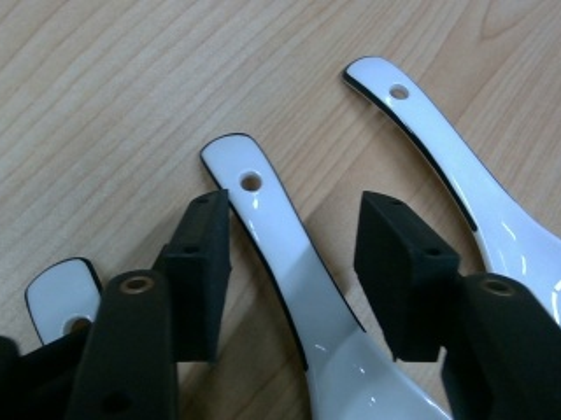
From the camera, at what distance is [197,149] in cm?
11.7

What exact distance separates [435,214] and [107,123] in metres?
0.108

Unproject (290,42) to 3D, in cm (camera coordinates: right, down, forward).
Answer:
(0.3, -5.9, 13.4)

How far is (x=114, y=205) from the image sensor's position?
107mm

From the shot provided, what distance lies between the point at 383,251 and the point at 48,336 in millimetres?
75

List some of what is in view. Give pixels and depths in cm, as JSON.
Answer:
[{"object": "white spoon", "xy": [291, 280], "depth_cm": 10.5}]

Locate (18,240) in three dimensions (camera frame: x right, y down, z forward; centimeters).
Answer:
(-7.2, 0.8, 10.0)

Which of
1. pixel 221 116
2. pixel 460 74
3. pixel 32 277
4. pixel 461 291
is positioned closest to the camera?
pixel 461 291

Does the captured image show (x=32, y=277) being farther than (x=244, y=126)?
No

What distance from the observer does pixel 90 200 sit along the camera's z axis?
106 mm

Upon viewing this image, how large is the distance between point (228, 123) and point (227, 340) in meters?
0.066

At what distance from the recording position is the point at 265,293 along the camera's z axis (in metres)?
0.110

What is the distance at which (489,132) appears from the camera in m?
0.142

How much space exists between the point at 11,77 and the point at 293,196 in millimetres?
94

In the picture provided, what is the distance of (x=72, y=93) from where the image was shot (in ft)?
0.372

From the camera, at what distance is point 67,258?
10.1 centimetres

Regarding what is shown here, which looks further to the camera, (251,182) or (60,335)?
(251,182)

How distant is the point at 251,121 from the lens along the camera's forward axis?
12.3 cm
